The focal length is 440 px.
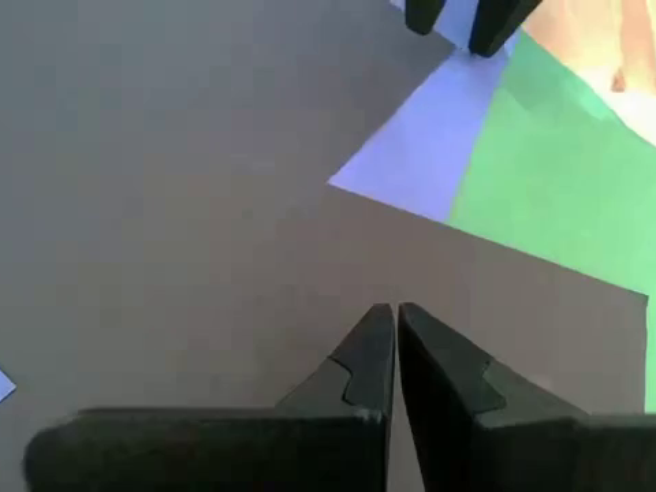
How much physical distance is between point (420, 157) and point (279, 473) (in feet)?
0.439

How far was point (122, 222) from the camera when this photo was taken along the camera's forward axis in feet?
0.410

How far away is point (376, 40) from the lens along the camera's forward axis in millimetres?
170

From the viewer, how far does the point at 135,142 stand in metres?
0.134

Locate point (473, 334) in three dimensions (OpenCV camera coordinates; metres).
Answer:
(0.045, 0.027, 0.135)

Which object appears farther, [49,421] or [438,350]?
[49,421]

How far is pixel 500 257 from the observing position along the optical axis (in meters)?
0.146

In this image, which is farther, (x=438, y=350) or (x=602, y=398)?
(x=602, y=398)

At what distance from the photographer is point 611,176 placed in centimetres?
16.7

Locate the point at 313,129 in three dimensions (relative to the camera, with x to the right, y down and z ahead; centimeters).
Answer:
(-0.5, -3.9, 14.8)

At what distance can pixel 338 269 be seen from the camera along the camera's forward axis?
132mm

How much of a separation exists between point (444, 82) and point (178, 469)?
0.166m

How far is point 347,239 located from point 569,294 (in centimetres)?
7.8

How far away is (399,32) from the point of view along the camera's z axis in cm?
17.4

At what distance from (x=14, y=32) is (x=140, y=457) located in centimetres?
15.9

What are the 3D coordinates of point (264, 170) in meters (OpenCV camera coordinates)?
(-0.020, -0.024, 0.139)

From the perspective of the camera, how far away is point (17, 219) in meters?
0.120

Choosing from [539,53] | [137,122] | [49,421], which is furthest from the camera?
[539,53]

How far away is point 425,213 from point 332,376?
3.59 inches

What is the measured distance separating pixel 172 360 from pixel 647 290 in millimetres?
158

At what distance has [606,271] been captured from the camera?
0.497 feet

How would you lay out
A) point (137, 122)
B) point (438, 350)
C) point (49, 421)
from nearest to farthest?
point (438, 350), point (49, 421), point (137, 122)

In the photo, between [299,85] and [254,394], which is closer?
[254,394]
